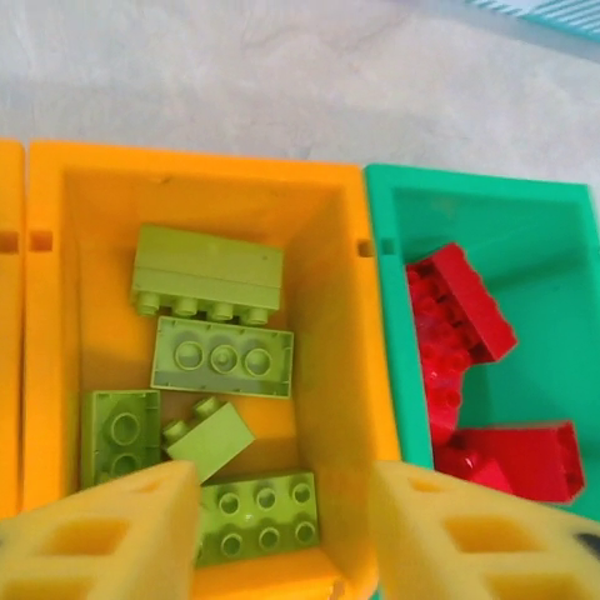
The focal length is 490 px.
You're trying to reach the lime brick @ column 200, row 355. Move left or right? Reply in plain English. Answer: The lateral correction needed for the lime brick @ column 200, row 355 is to the left.
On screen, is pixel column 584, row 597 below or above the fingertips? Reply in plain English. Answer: In the picture, pixel column 584, row 597 is below the fingertips.
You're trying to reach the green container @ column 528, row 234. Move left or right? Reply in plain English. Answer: The lateral correction needed for the green container @ column 528, row 234 is to the right.
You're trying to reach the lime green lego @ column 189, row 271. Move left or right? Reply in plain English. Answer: The lateral correction needed for the lime green lego @ column 189, row 271 is to the left.
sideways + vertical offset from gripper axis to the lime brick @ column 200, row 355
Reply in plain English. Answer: To line the gripper up with the lime brick @ column 200, row 355 in its own frame, it should move 3.6 cm to the left and 4.4 cm down.
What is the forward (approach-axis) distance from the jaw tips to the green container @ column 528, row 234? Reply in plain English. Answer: Measured along the approach axis, the fingertips are short of the green container @ column 528, row 234 by 15.8 cm.
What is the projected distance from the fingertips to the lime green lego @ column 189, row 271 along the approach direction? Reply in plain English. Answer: Projected onto the approach axis, the distance from the fingertips to the lime green lego @ column 189, row 271 comes to 12.4 cm.
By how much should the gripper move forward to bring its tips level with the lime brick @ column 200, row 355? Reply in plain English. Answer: The approach depth from the fingertips to the lime brick @ column 200, row 355 is about 11.6 cm.
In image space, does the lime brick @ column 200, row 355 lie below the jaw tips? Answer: No.
